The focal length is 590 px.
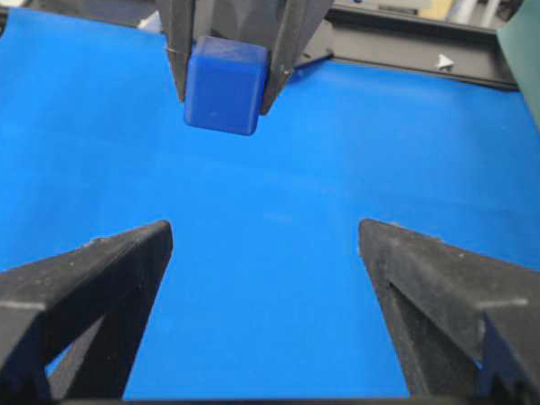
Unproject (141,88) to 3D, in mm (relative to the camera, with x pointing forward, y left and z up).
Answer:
(647, 141, 126)

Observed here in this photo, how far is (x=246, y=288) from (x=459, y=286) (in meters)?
0.386

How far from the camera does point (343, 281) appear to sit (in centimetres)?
49.9

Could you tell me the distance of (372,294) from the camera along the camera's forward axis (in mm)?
494

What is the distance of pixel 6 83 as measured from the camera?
0.607 metres

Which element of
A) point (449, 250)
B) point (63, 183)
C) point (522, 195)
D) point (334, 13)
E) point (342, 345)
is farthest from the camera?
point (334, 13)

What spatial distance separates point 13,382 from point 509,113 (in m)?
0.729

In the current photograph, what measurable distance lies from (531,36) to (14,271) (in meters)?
0.799

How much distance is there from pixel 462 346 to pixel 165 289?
0.385 m

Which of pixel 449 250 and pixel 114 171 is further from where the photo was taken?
pixel 114 171

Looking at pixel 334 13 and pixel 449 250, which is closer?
pixel 449 250

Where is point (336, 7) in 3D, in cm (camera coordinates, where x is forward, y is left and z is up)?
(82.9, -9.3, 27.5)

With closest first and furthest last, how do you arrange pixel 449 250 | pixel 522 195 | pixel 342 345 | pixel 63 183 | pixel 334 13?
1. pixel 449 250
2. pixel 342 345
3. pixel 63 183
4. pixel 522 195
5. pixel 334 13

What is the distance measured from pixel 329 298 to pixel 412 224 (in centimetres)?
12.9

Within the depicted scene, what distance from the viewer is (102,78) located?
647 millimetres

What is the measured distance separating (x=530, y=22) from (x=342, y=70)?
0.894ft

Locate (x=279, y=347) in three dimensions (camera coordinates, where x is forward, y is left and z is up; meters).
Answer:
(0.442, -0.007, -0.109)

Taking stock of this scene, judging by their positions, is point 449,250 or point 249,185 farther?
point 249,185

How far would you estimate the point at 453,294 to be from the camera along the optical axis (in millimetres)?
97

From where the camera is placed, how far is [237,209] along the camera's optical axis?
1.770ft

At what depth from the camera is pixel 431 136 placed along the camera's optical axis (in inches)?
25.98

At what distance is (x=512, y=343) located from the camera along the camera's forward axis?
7.9cm

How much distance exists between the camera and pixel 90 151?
1.832ft
